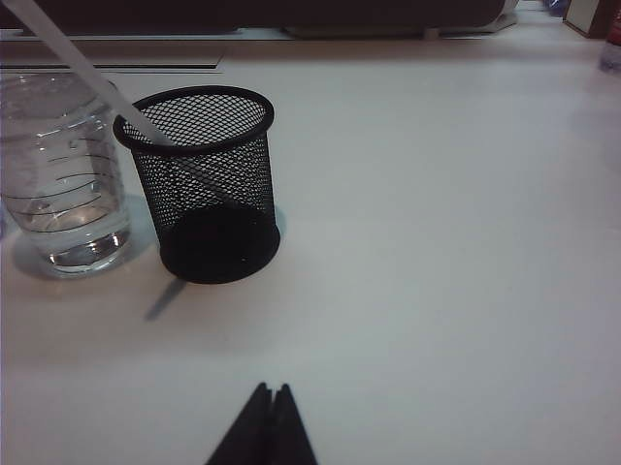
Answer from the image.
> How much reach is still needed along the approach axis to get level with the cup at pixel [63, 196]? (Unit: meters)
0.165 meters
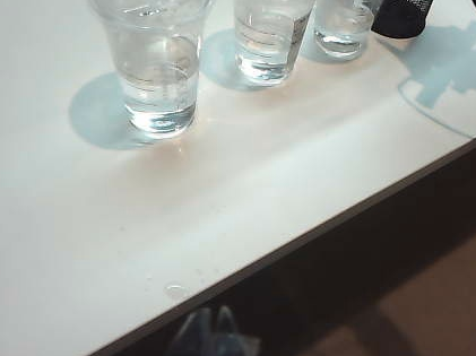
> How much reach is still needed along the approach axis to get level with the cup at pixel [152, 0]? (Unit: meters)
0.324 meters
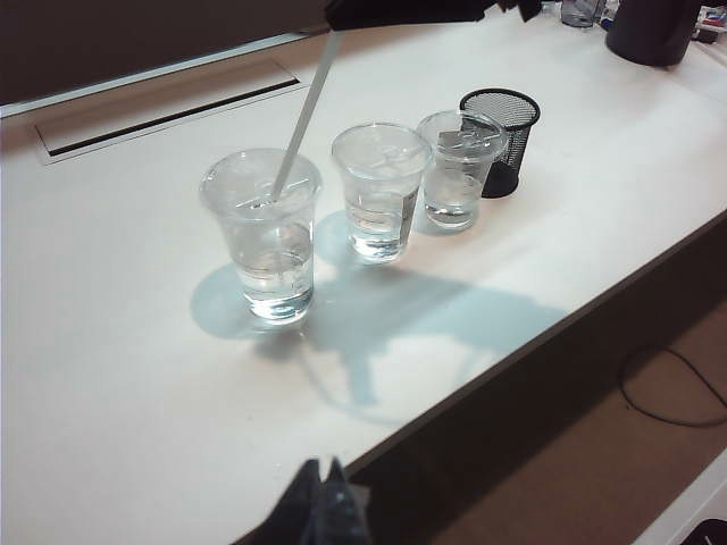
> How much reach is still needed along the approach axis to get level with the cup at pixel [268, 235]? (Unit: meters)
0.302 meters
